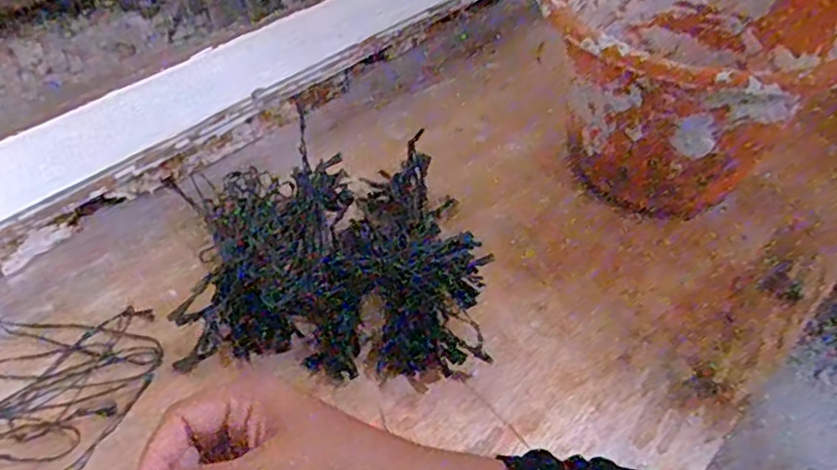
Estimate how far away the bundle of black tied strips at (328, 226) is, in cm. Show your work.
Edge pixels: (198, 257), (492, 255)
True span ≈ 22.3 cm
Span in pixels = √((492 - 198)² + (257 - 255)²) = 294 px
Focal length ≈ 670 px
Distance = focal length × true span / span in pixels = 670 × 22.3 / 294 = 50.8 cm
